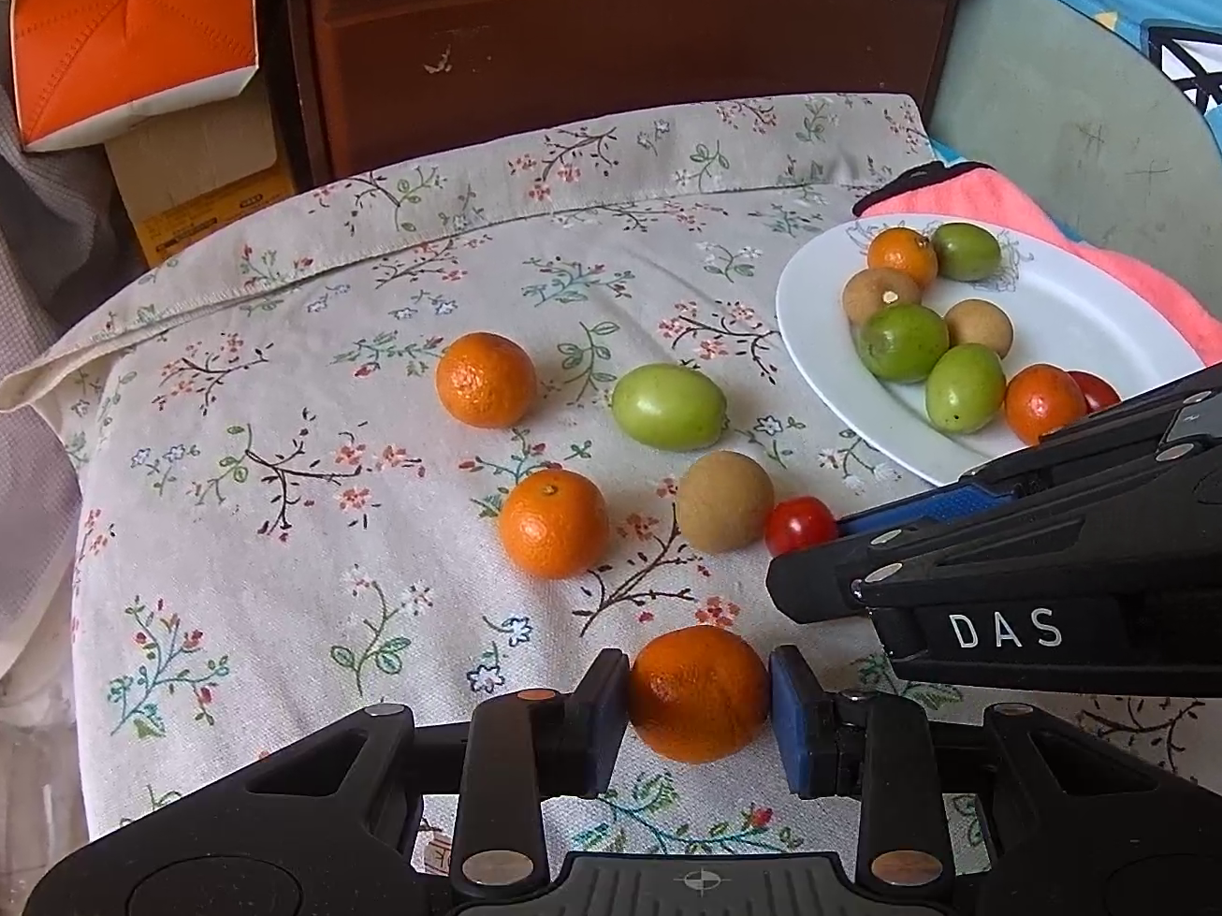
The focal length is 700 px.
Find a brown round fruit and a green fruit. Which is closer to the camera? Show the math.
Brown round fruit: pixel (723, 501), depth ≈ 18.8 cm
Green fruit: pixel (667, 406), depth ≈ 21.2 cm
Depths: 18.8 < 21.2
Closer to the camera: brown round fruit
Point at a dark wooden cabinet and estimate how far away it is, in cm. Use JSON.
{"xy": [611, 36], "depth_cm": 32.5}
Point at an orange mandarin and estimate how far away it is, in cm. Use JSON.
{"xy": [696, 723], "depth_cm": 13.7}
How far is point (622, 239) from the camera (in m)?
0.315
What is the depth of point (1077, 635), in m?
0.076
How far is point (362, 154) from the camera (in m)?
0.307
